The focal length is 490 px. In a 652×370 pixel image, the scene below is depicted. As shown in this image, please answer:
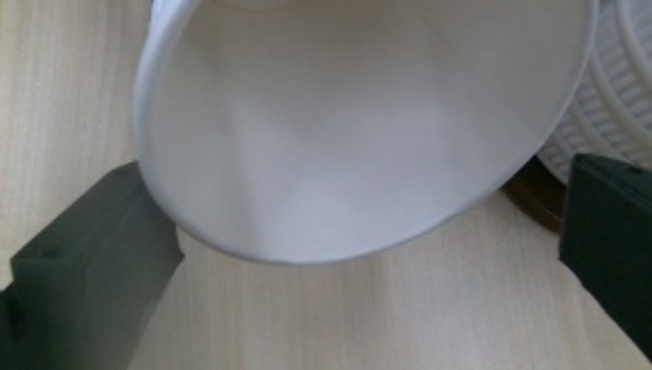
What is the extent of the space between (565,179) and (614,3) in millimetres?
65

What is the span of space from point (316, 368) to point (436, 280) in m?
0.052

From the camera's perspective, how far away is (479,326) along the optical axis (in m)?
0.178

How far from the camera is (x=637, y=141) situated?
0.446 ft

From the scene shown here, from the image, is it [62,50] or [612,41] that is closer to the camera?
[612,41]

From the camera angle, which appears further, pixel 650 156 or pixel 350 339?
pixel 350 339

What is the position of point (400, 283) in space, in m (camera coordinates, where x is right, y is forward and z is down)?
(0.027, 0.179, 0.035)

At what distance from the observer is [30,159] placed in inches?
7.04

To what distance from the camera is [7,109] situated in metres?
0.182

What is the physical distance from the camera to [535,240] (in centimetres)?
18.5

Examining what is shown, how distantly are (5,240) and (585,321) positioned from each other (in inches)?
8.25

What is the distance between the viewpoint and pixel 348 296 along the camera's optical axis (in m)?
0.177

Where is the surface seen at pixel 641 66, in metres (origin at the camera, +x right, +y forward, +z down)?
(0.079, 0.121, -0.030)

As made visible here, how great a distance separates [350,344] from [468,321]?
4.3 cm

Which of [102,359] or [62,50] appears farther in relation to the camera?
[62,50]

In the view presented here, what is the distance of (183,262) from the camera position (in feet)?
0.576

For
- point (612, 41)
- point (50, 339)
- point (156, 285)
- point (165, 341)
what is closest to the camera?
point (50, 339)

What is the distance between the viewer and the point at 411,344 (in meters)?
0.176

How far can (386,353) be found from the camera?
0.572ft

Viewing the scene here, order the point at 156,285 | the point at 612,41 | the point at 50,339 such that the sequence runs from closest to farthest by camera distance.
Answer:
the point at 50,339 < the point at 156,285 < the point at 612,41

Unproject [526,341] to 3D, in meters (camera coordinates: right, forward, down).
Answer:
(0.071, 0.178, 0.056)

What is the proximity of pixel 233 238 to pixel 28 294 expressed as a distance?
0.040 m

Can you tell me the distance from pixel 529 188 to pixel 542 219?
0.044 feet
